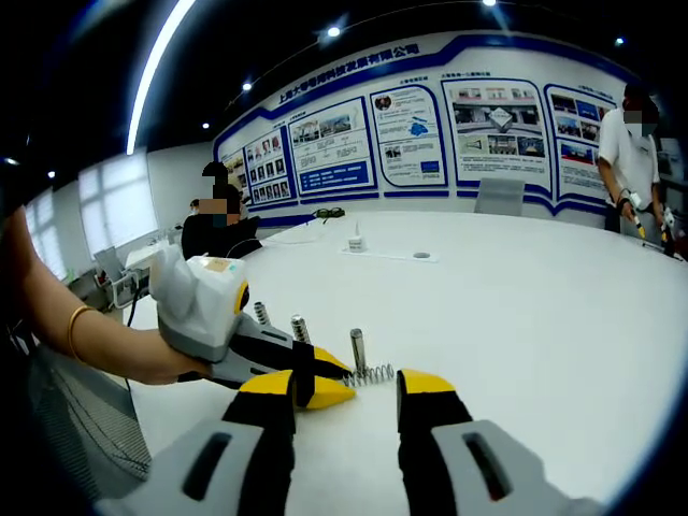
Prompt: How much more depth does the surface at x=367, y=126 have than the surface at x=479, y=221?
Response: I'd say 1.32 m.

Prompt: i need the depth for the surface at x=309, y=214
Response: Roughly 3.06 m from the viewpoint.

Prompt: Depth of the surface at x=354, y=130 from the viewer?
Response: Its depth is about 2.16 m.

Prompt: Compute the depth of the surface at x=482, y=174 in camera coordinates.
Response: The camera is 1.67 m from the surface at x=482, y=174.

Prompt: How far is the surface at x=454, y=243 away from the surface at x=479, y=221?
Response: I'd say 0.30 m.

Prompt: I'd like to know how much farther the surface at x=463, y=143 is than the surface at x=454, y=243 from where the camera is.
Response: Around 1.08 m, I think.

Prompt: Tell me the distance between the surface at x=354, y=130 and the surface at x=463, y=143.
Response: Just about 1.18 m.

